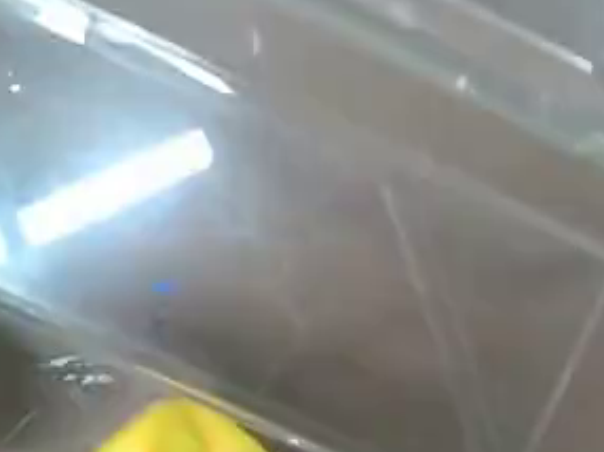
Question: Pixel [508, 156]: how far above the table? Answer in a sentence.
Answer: Its height is 0 cm.

